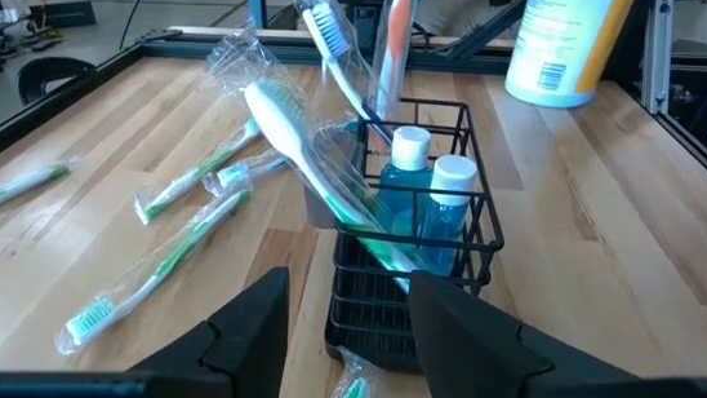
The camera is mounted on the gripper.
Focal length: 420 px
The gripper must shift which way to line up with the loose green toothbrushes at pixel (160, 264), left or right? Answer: Left
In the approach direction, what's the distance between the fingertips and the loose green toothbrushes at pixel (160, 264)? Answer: 18.0 cm
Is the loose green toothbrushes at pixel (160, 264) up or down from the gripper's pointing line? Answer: Down
